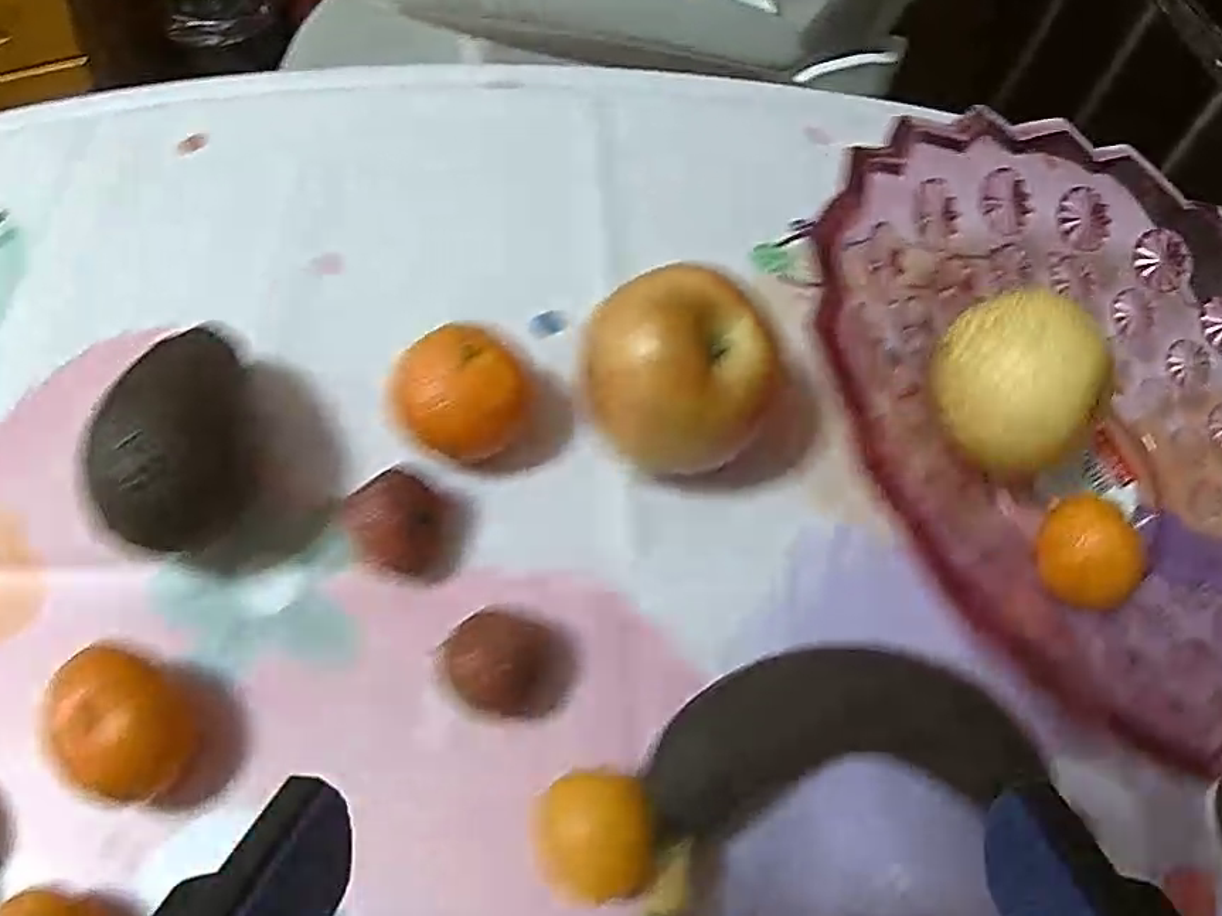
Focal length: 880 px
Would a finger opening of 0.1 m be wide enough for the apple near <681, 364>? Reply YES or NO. YES
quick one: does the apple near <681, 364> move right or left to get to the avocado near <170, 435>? left
